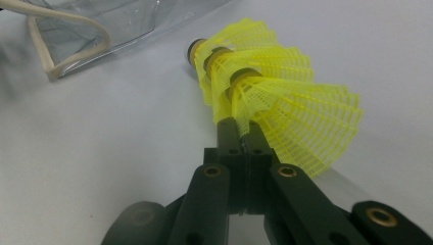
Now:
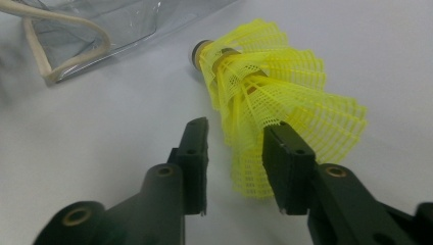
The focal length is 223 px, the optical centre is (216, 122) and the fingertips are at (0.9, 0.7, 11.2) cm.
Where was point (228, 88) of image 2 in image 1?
[219, 84]
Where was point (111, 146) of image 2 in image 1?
[111, 140]
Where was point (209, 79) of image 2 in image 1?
[201, 75]
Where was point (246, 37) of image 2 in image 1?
[238, 35]
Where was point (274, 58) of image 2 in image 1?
[264, 56]
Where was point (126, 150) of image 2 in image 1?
[124, 144]
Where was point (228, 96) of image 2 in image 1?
[219, 92]
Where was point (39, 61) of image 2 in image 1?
[42, 58]
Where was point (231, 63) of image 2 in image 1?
[223, 61]
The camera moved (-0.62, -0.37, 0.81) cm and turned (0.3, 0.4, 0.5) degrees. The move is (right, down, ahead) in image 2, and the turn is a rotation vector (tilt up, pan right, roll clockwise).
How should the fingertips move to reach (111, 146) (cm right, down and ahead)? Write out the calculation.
In image 1: (111, 140)
Lens distortion: small
Corrected for the turn = (111, 140) rotated by (-0.3, -0.4, -0.5) degrees = (109, 142)
Parallax in y = 142 - 146 = -4 px, too small to triangulate
Estimated depth ≈ 15.6 cm
Right of the camera = (x - centre x) × depth / focal length = (111 - 216) × 15.6 / 223 = -7.3 cm
Down from the camera = (y - centre y) × depth / focal length = (146 - 122) × 15.6 / 223 = 1.7 cm
Offset = (right, down, depth) - fingertips = (-7.3, 1.7, 15.6) - (0.9, 0.7, 11.2) = (-8.2, 1.0, 4.4) cm
If I closed now, would that point be between the fingertips? no
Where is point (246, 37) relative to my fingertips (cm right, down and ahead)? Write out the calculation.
In image 1: (238, 35)
Lens distortion: small, but the parallax is too slight for a reliable depth
Estimated depth ≈ 12.9 cm
Right of the camera = (x - centre x) × depth / focal length = (246 - 216) × 12.9 / 223 = 1.7 cm
Down from the camera = (y - centre y) × depth / focal length = (37 - 122) × 12.9 / 223 = -4.9 cm
Offset = (right, down, depth) - fingertips = (1.7, -4.9, 12.9) - (0.9, 0.7, 11.2) = (0.8, -5.6, 1.7) cm
If I closed now, would that point be between the fingertips? no
